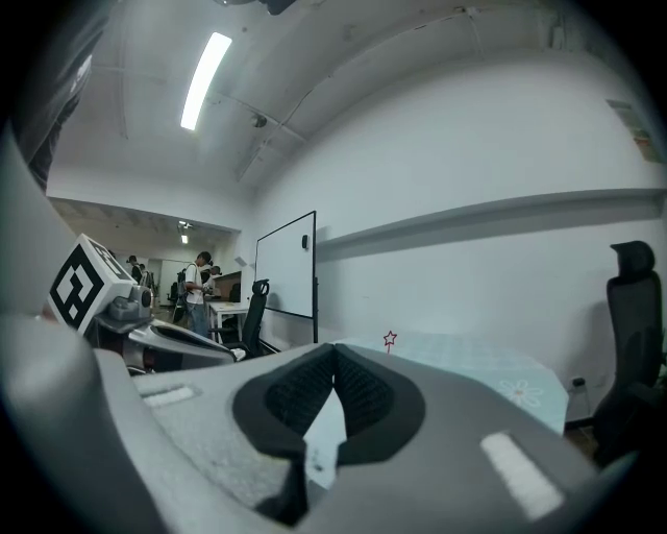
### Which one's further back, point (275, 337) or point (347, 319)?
I'd go with point (275, 337).

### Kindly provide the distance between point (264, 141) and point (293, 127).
Straight line: 0.46 m.

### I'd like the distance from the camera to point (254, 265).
That's 2.51 m.

